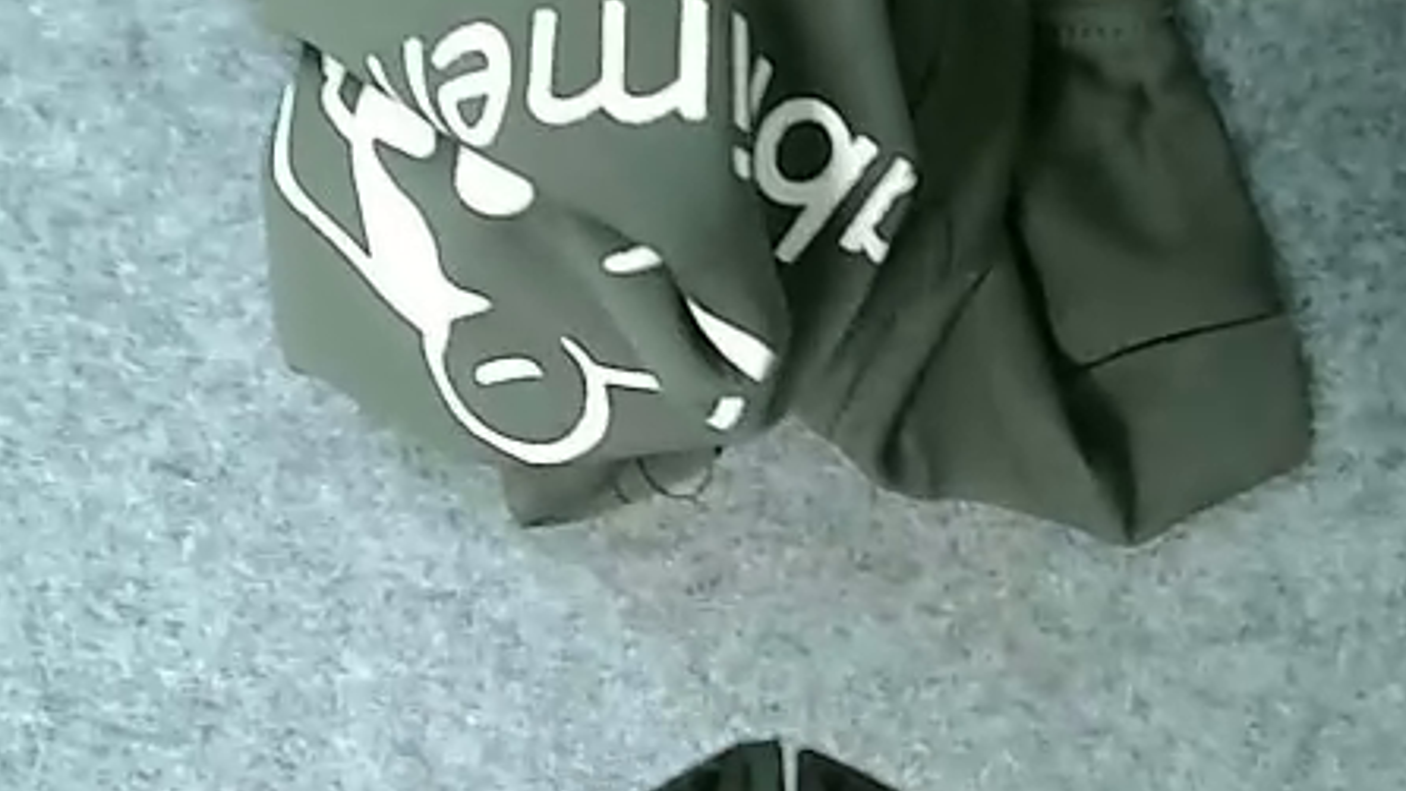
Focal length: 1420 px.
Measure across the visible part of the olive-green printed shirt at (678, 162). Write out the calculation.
Actual size ≈ 14.6 cm
Edge pixels: (266, 162), (1237, 162)
Size in the image = 1237 - 266 = 971 px
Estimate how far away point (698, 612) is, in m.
0.256
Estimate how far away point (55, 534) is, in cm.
28.0
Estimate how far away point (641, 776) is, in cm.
26.4
